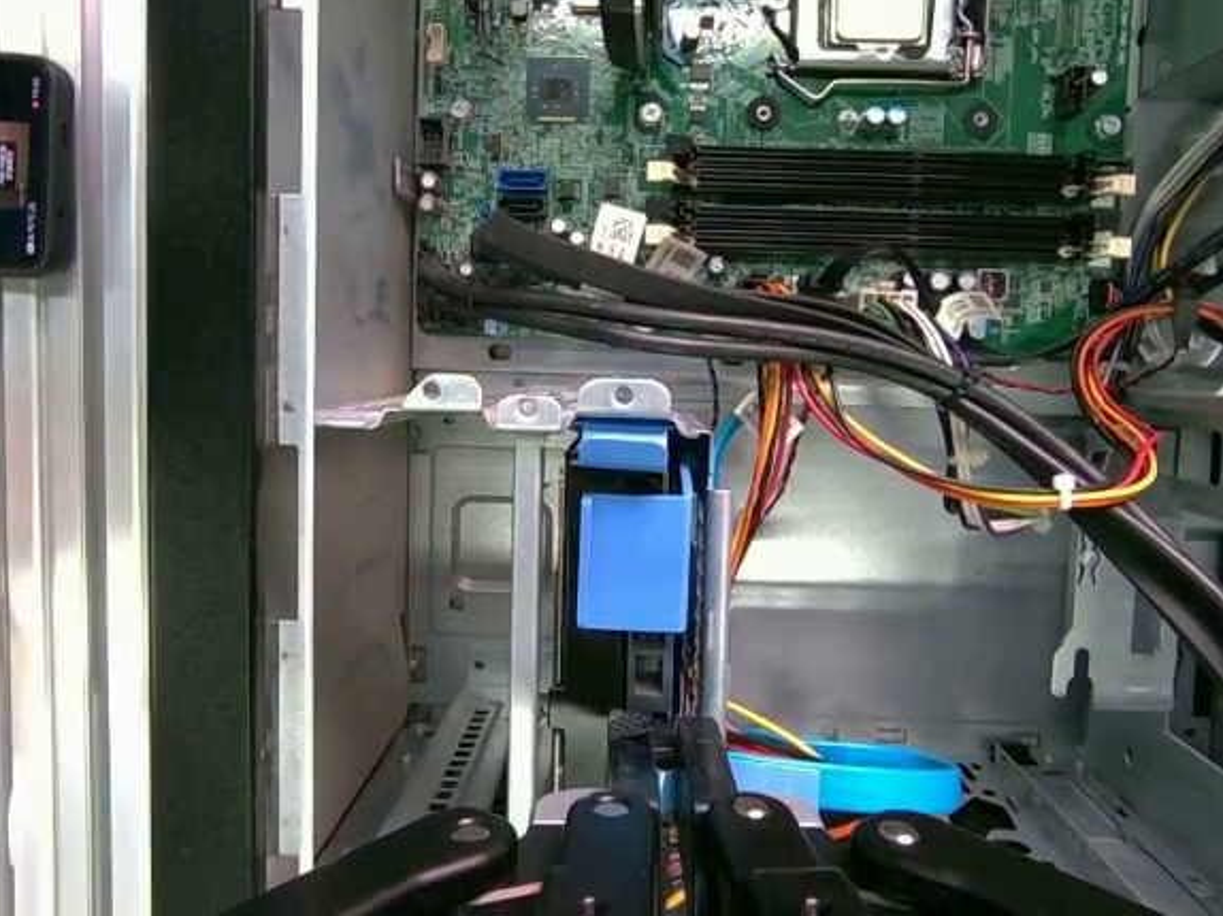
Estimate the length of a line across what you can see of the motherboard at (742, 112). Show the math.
Physical span ≈ 24.6 cm
Endpoints: (420, 103), (1125, 123)
Apparent span = √((1125 - 420)² + (123 - 103)²) = 705 px
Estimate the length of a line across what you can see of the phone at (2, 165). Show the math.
Physical span ≈ 7.9 cm
Endpoints: (2, 54), (2, 271)
Apparent span = 271 - 54 = 217 px
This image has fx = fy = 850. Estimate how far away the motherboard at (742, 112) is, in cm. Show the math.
Depth = focal length × physical span / apparent span = 850 × 24.6 / 705 = 29.7 cm
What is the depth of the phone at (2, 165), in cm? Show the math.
Depth = focal length × physical span / apparent span = 850 × 7.9 / 217 = 30.9 cm
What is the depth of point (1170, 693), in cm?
25.8
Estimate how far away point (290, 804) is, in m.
0.156
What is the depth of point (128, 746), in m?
0.335
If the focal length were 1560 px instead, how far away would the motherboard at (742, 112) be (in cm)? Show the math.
Depth = focal length × physical span / apparent span = 1560 × 24.6 / 705 = 54.4 cm
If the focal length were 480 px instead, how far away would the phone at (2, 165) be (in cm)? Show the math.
Depth = focal length × physical span / apparent span = 480 × 7.9 / 217 = 17.5 cm
